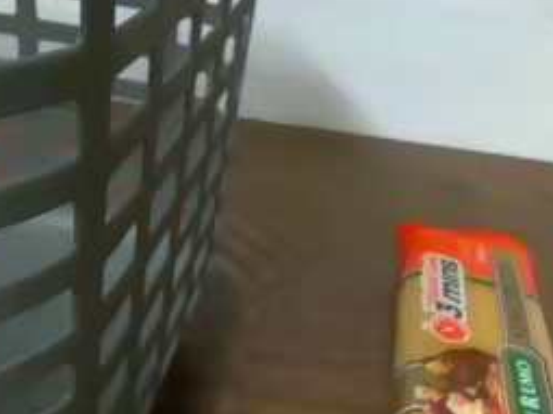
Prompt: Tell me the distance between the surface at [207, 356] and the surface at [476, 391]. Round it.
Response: Best guess: 0.14 meters.

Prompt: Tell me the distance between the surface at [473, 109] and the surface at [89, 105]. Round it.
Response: Best guess: 0.50 meters.

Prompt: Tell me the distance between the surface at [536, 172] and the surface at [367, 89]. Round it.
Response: Best guess: 0.16 meters.

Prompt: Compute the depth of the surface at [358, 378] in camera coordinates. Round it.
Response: I'd say 0.35 meters.

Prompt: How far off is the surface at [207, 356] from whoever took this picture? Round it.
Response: I'd say 0.36 meters.

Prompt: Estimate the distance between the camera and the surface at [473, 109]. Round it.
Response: 0.60 meters.

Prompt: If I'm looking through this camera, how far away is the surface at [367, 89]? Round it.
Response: 0.61 meters or so.

